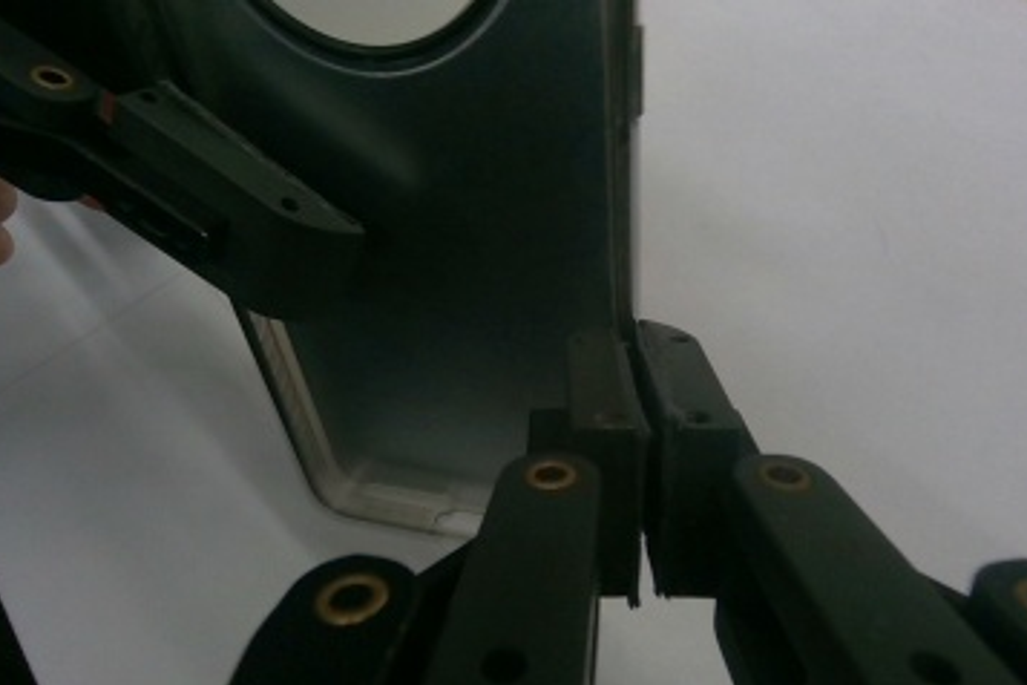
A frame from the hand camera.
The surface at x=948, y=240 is 0 cm above the tabletop.
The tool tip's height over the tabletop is 10 cm.
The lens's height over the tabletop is 20 cm.
